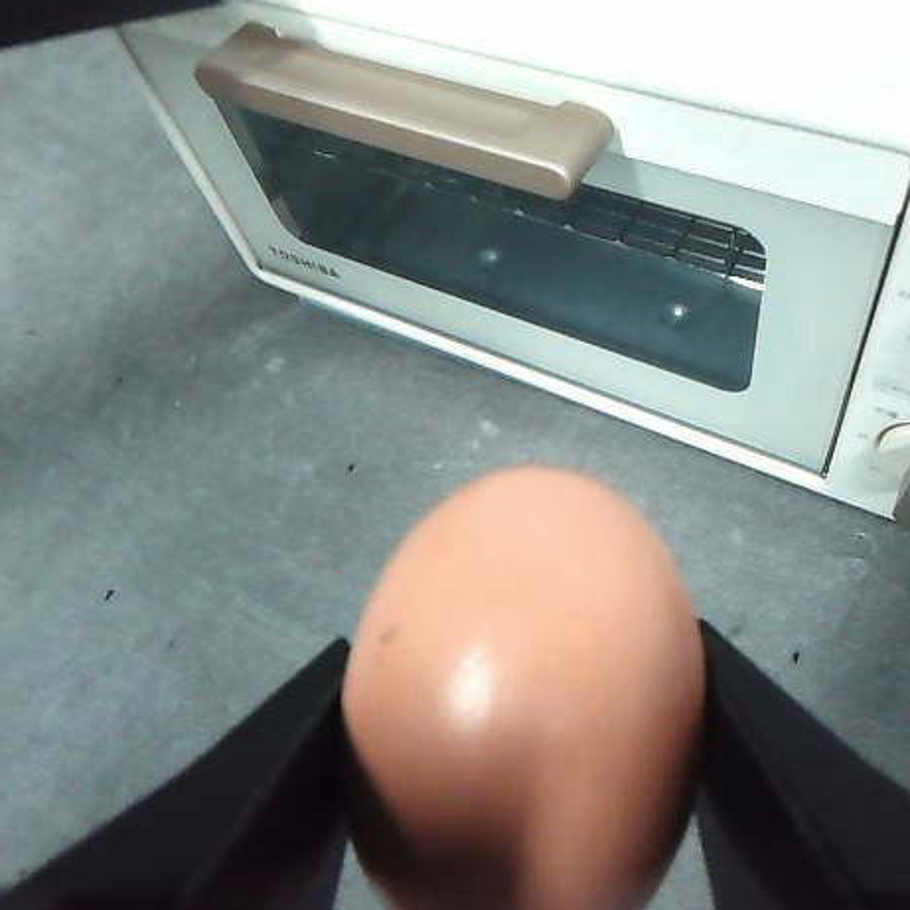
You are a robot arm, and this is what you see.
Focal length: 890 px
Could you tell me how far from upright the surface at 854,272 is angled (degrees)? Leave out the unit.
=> 0
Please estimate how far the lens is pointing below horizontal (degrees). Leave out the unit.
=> 57
